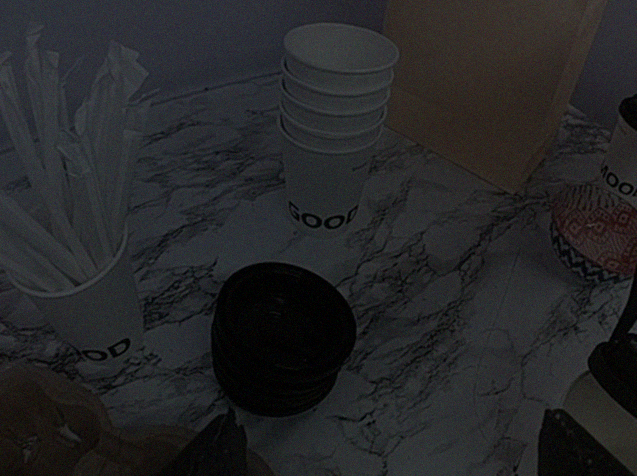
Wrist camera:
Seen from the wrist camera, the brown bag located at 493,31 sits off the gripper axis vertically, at 4.1 cm up.
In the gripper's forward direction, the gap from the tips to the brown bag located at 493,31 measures 41.5 cm.
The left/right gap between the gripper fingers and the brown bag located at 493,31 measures 10.2 cm to the right.
